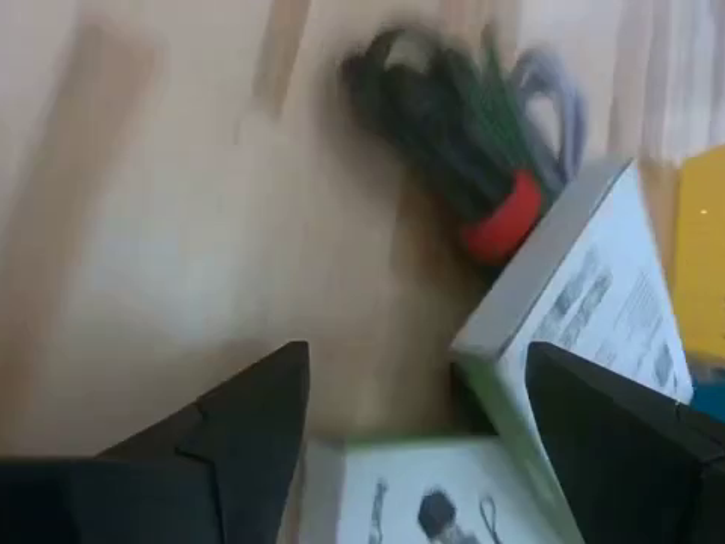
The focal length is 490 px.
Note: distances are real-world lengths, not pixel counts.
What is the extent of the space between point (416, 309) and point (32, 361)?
9.7 centimetres

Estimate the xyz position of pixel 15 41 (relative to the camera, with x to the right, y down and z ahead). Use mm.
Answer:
(-58, -38, 83)

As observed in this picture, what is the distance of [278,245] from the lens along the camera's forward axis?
117 mm

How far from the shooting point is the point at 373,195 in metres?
0.137

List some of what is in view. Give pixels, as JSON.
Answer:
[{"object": "red band", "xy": [503, 219]}]

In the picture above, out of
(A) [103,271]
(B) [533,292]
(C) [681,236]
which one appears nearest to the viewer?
(A) [103,271]

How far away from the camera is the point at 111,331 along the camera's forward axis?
0.303ft

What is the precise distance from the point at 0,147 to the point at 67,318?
0.099ft

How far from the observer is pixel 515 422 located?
124mm

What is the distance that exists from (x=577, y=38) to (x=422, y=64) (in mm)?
139

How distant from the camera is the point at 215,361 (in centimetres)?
10.6

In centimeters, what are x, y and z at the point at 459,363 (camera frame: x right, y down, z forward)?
(2.4, 2.2, 12.0)

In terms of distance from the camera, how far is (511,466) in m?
0.154

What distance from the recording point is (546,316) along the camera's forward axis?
0.120 m

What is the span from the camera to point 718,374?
288 millimetres

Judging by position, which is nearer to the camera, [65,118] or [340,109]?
[65,118]

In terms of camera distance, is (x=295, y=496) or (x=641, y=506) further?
(x=295, y=496)
